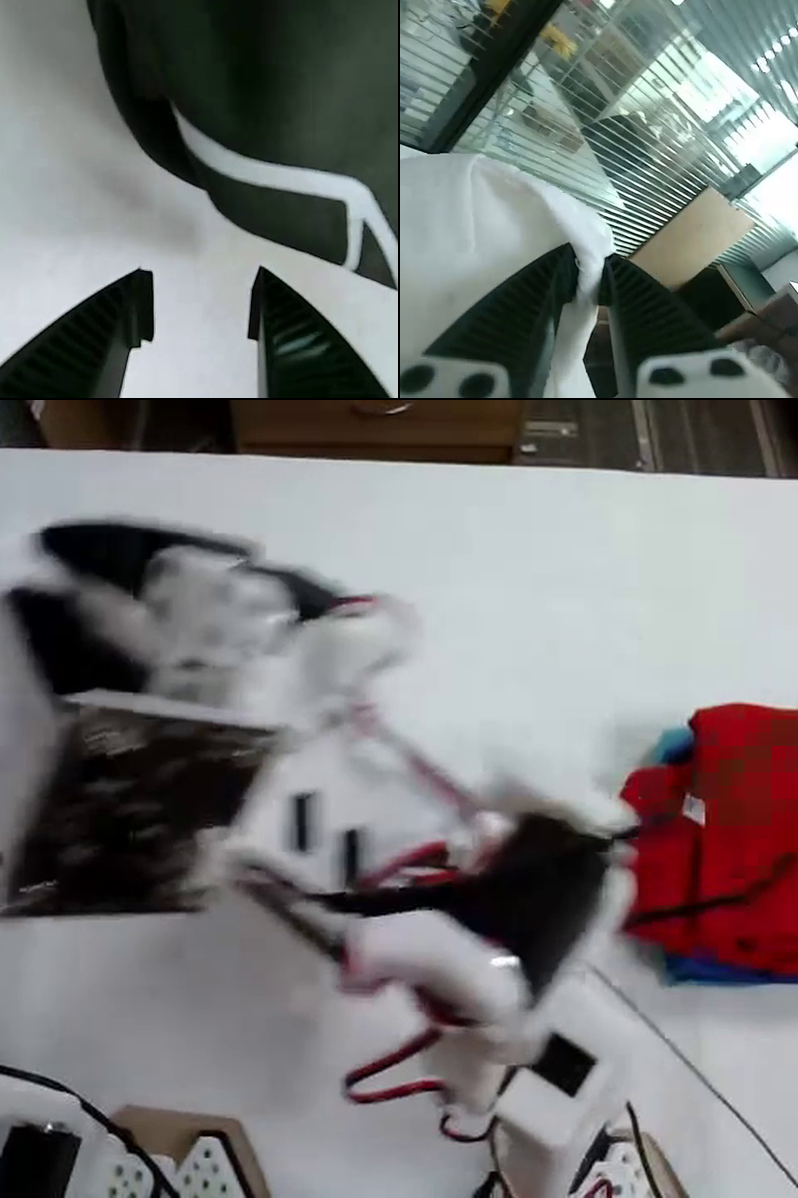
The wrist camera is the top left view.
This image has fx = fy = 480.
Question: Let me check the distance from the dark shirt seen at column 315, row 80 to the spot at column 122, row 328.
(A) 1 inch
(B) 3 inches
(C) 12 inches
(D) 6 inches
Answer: (B)

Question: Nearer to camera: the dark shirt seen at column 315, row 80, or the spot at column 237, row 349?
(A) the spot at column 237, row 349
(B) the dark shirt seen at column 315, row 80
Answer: (B)

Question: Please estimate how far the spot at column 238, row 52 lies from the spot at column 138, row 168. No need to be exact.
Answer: 3 inches

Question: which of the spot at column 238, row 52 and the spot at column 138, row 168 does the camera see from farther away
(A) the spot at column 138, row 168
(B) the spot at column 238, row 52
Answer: (A)

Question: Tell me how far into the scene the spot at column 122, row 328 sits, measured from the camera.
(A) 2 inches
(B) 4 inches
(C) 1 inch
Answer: (B)

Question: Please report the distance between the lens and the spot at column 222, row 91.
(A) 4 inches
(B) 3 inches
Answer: (B)

